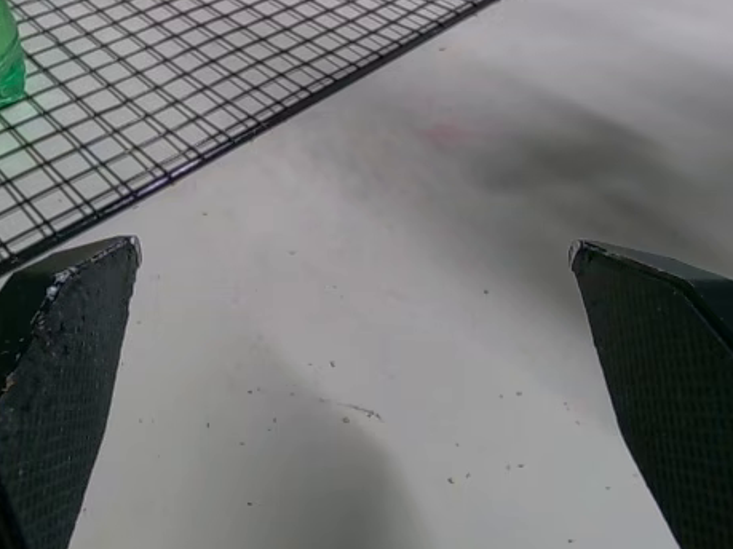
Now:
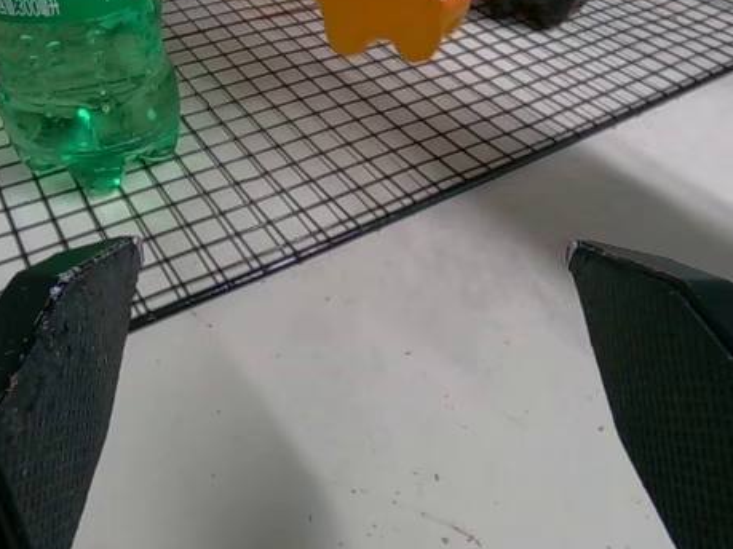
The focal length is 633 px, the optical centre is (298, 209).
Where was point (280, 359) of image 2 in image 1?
[160, 280]
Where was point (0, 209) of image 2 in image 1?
out of view
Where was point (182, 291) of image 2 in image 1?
[48, 229]
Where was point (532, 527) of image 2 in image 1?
[431, 394]
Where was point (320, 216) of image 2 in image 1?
[189, 134]
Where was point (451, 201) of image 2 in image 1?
[322, 103]
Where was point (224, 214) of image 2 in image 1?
[86, 147]
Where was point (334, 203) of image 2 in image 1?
[203, 120]
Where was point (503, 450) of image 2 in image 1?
[397, 328]
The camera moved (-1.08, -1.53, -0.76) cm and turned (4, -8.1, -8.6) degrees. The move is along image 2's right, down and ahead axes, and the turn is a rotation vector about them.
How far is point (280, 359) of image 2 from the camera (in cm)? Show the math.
In image 1: (160, 280)
Lens distortion: small
Corrected for the turn = (160, 280) rotated by (-4, 8.1, 8.6) degrees = (238, 308)
Parallax in y = 308 - 359 = -51 px
Pixels from centre = 308 - 209 = 99 px
Depth = (focal length · move down - pixels from centre · move ahead) / parallax = (633 · (-1.53) - 99 · (-0.76)) / (-51) = (-968.49 - (-75.24)) / (-51) = -893.25 / (-51) = 17.5 cm
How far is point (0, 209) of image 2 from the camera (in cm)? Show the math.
In image 1: out of view, so can't triangulate
Depth ≈ 21.8 cm
